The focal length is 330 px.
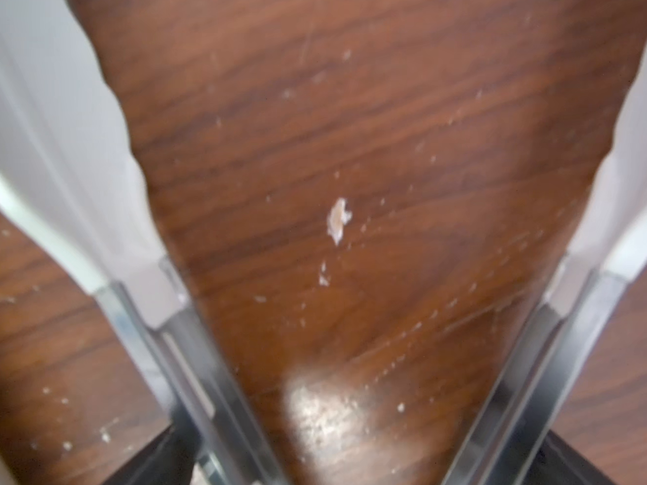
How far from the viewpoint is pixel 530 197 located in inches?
3.73

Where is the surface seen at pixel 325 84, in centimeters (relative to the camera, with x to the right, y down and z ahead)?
(0.1, -4.0, 9.1)

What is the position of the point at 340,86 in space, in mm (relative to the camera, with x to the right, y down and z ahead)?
(5, -40, 91)

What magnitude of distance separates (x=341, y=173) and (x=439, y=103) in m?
0.032

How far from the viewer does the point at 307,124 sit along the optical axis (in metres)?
0.092

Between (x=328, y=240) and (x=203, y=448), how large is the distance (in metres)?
0.060

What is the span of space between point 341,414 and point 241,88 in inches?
3.78

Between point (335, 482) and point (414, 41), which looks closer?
point (414, 41)

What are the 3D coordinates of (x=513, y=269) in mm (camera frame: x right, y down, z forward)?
(58, 8, 99)

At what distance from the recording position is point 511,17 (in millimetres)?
88

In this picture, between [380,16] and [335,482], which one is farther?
[335,482]

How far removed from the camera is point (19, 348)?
105mm

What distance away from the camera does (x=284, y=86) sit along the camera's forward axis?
0.299 ft

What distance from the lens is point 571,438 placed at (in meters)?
0.107

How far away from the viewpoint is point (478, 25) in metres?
0.089

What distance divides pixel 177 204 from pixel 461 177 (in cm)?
8.1

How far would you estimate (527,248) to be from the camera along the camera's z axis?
0.097 m

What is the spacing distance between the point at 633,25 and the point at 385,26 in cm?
6.7

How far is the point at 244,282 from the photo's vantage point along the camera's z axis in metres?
0.099

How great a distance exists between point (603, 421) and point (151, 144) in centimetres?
16.3
